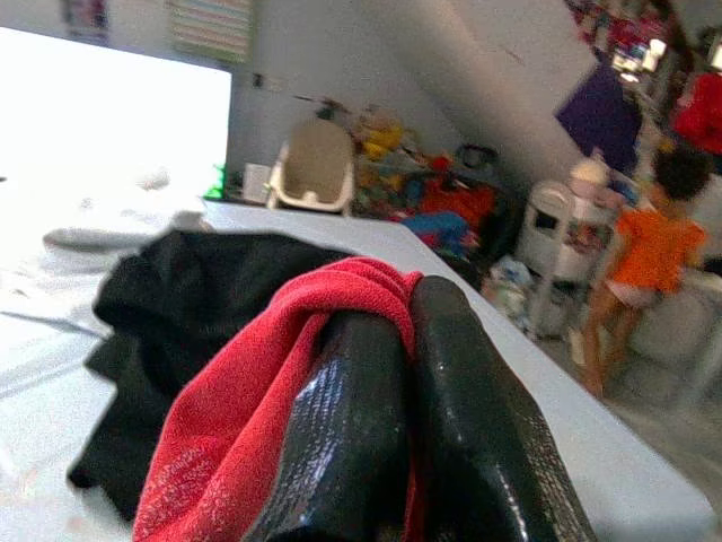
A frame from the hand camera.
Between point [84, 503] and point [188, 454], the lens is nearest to point [188, 454].
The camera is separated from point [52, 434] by 25.7cm.
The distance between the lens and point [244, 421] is 8.7cm.
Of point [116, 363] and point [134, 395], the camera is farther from point [116, 363].
